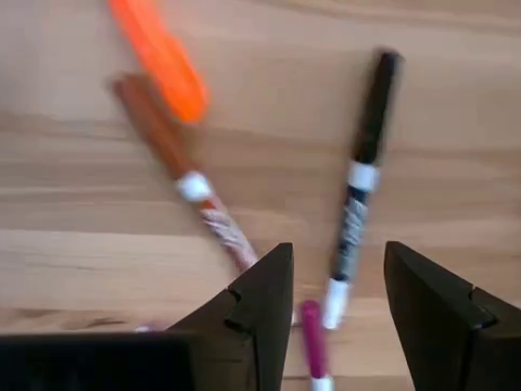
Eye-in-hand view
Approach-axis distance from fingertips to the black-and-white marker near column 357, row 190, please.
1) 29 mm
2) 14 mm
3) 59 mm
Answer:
3)
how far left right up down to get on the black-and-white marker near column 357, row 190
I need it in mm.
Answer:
11 mm to the right, then 1 mm up
